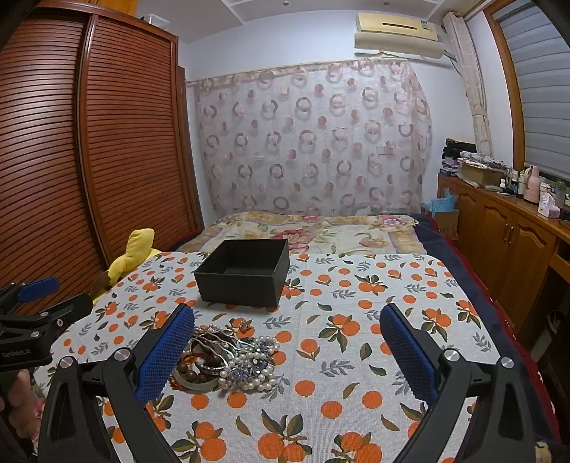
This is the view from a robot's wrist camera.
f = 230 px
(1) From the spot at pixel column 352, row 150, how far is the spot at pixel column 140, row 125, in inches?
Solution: Roughly 68.9 in.
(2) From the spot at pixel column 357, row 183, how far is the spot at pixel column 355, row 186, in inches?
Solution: Roughly 1.3 in.
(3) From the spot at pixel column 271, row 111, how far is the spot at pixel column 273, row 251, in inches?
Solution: Roughly 77.8 in.
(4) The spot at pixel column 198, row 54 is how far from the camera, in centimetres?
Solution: Estimated at 185.5 cm.
